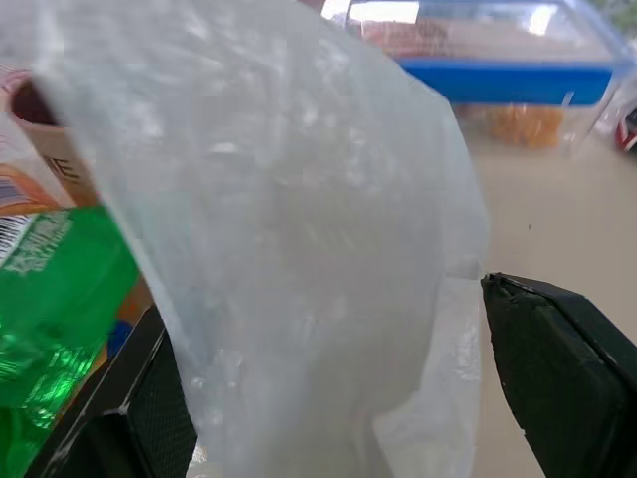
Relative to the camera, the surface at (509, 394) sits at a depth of 8.6 cm.
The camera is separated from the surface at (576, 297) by 7.7 cm.
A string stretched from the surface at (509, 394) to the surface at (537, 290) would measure 2.5 cm.
